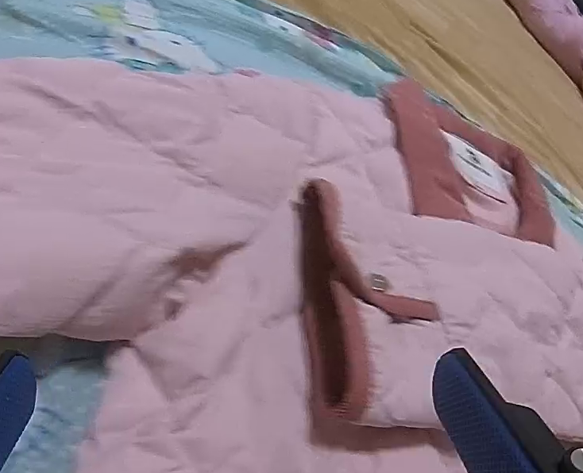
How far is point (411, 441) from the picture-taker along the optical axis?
25.8cm

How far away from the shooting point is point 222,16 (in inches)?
16.38

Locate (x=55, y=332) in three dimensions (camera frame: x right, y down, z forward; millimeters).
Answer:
(-97, 41, 183)

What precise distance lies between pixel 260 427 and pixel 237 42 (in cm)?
33.5

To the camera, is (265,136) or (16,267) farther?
(265,136)

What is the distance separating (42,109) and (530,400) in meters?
0.34

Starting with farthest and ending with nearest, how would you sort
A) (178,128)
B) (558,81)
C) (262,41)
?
(558,81) → (262,41) → (178,128)

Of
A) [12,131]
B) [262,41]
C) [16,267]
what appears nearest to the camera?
[16,267]

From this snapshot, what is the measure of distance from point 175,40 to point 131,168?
185 millimetres

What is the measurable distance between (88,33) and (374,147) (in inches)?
9.44

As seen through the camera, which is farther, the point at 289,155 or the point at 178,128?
the point at 289,155

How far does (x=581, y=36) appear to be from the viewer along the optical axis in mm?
1180

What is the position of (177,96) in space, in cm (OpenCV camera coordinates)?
(-7.0, -8.7, 28.9)

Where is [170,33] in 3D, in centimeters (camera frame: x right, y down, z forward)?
(-9.9, -17.1, 37.6)

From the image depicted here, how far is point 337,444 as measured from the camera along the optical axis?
232mm

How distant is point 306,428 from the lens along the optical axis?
8.93 inches

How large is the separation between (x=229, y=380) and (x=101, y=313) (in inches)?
2.62

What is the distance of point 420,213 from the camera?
14.48 inches

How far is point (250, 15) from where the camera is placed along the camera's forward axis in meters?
0.46

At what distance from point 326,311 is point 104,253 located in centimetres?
11.9

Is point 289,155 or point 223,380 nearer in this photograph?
point 223,380

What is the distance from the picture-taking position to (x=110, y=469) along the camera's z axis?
0.541ft

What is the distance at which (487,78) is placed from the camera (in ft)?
2.44
